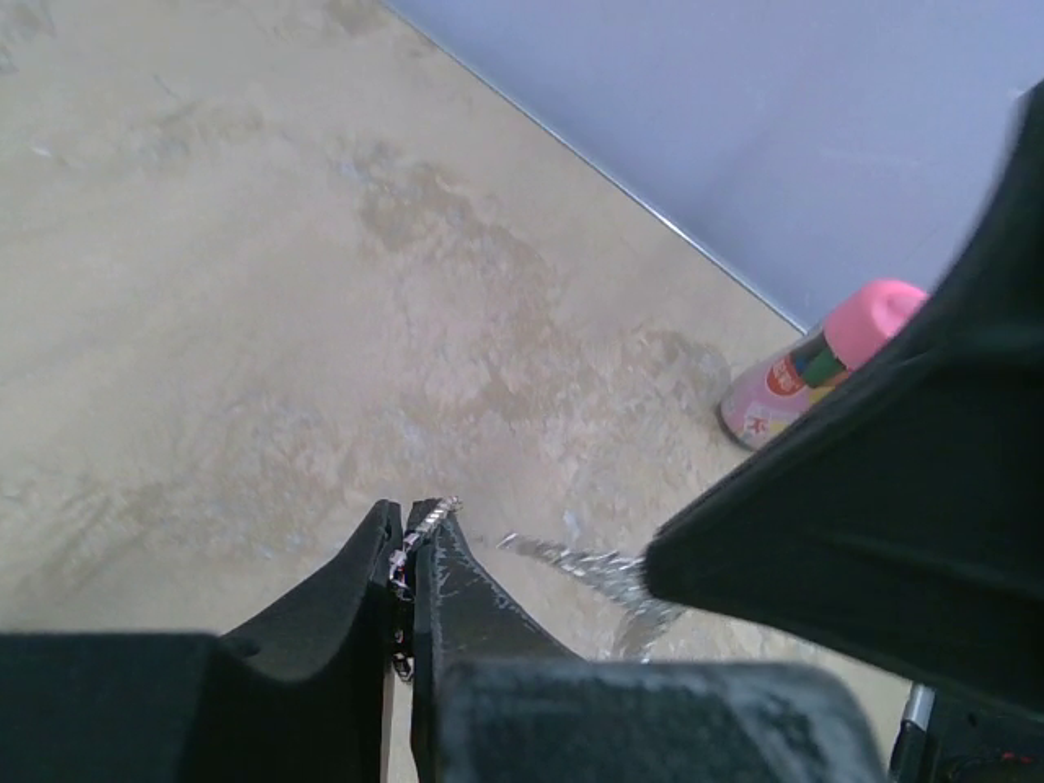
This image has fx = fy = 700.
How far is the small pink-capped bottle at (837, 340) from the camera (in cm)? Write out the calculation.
Real size ≈ 12.7 cm
Edges: (727, 430), (909, 283)
Size in the image = √((909 − 727)² + (430 − 283)²) = 234 px
Distance = focal length × real size / size in the image = 700 × 12.7 / 234 = 38.0 cm
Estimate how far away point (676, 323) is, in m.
0.466
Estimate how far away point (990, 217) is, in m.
0.103
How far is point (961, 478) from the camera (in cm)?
11.6
